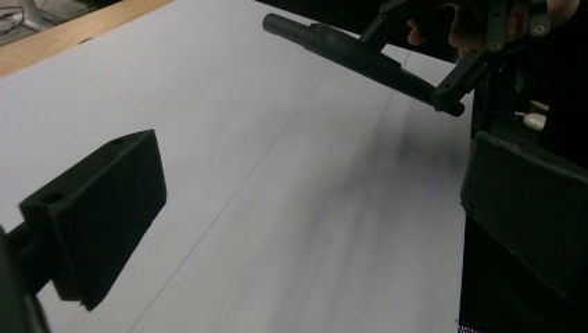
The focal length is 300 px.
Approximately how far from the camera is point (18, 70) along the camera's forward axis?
1.225ft

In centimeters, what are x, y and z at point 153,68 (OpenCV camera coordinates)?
(-17.5, -12.2, 37.6)

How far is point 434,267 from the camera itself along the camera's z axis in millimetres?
246

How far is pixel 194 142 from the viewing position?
1.000 ft

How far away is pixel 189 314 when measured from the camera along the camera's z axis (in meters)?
0.201

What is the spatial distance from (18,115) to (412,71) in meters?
0.490

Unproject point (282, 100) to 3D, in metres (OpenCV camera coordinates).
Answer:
(-0.013, -0.080, 0.368)

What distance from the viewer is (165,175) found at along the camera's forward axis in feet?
0.895

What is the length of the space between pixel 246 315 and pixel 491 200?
17.9cm

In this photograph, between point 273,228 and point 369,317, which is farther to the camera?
point 273,228

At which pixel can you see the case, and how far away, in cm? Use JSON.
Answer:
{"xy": [361, 58], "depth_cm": 15.5}

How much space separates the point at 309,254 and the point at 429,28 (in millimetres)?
217

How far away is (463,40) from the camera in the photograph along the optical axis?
262 mm

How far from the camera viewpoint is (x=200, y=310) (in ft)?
0.668

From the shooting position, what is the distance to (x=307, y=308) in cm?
21.3

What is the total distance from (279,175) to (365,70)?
5.98 inches

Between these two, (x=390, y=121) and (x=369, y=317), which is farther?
(x=390, y=121)
